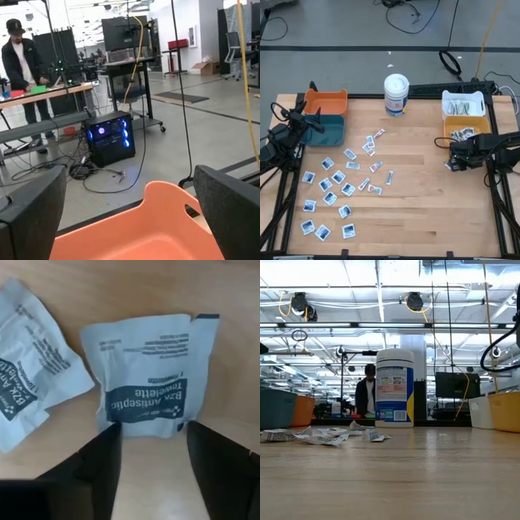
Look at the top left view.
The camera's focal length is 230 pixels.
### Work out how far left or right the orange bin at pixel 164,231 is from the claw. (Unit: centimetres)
My estimate is 6.5 cm right.

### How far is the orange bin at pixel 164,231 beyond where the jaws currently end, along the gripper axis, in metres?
0.150 m forward.

